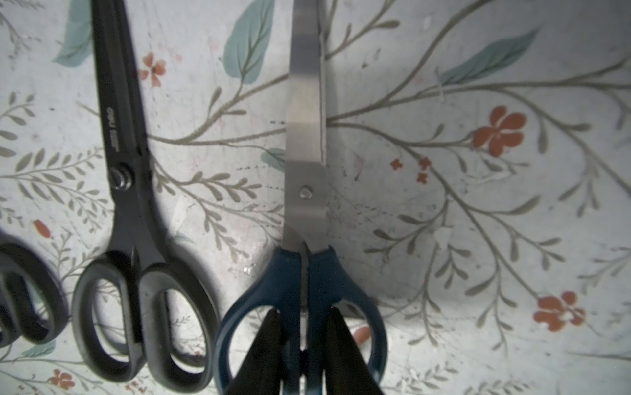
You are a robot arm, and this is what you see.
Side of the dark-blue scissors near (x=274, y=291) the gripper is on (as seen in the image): right
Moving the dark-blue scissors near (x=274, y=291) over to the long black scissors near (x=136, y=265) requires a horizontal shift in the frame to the left.
